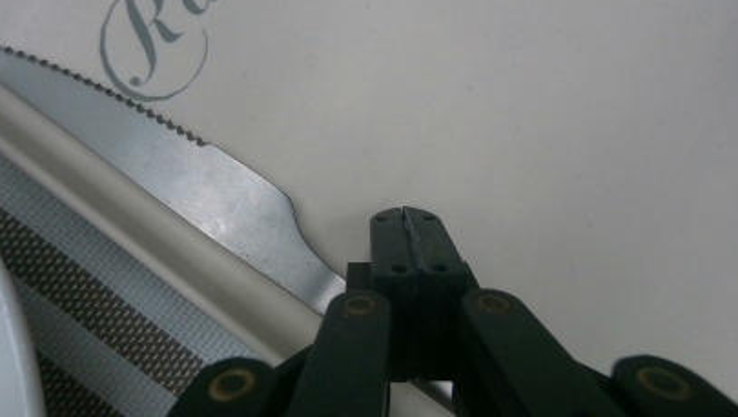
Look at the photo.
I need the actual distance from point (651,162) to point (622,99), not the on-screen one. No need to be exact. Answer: I'd say 2 centimeters.
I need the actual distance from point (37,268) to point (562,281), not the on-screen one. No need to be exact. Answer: I'd say 15 centimeters.
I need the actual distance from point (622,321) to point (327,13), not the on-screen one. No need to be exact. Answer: I'd say 13 centimeters.
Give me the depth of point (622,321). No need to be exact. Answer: Depth: 12 centimeters.
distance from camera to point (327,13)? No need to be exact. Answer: 12 centimeters.
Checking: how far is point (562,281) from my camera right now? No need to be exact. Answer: Point (562,281) sits about 12 centimeters away.
